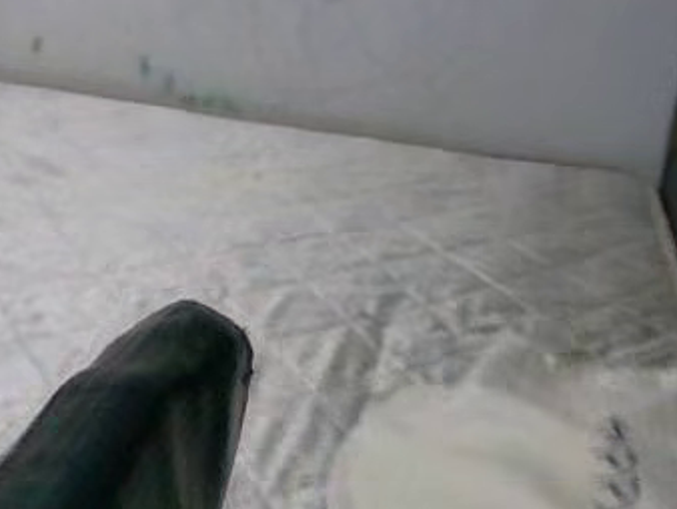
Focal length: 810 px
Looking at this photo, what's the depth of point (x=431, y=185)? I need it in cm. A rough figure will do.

113 cm

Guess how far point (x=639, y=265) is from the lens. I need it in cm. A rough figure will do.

94 cm

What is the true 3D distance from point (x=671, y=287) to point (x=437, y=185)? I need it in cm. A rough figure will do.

37 cm

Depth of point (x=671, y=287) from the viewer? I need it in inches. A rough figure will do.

35 in

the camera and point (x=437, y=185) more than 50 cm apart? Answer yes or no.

yes

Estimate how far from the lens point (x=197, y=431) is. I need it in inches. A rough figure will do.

3 in

